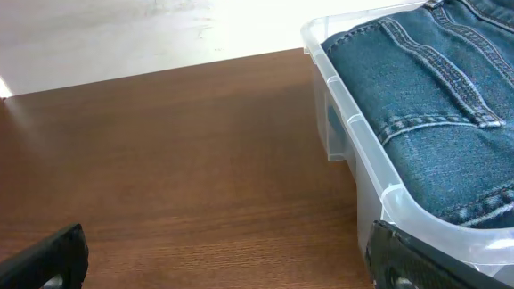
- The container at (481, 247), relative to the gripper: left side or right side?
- Right!
